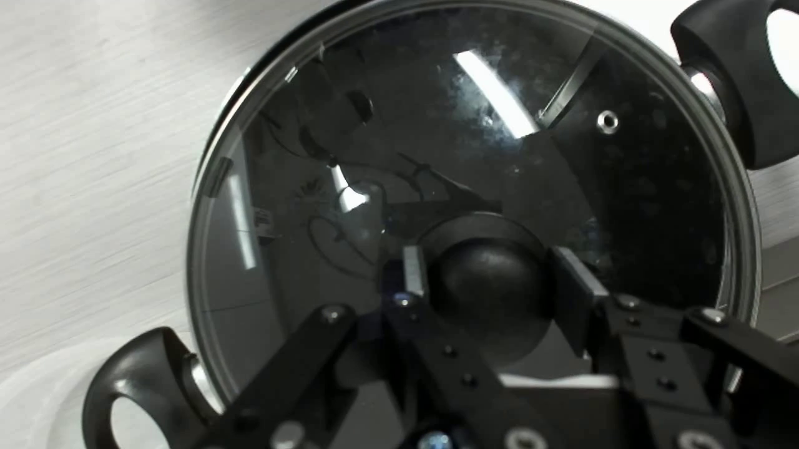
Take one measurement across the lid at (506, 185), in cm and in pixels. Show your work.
Real size ≈ 23.5 cm
Opposite edges: (194, 206), (740, 171)
Size in the image = √((740 - 194)² + (206 - 171)²) = 547 px
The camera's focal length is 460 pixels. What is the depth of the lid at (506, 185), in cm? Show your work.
Distance from the camera = focal length · real size / size in the image = 460 · 23.5 / 547 = 19.8 cm
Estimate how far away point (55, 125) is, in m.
0.303
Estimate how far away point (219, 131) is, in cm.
19.7
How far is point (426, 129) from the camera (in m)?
0.195
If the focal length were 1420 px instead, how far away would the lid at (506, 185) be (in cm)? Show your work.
Distance from the camera = focal length · real size / size in the image = 1420 · 23.5 / 547 = 61.0 cm
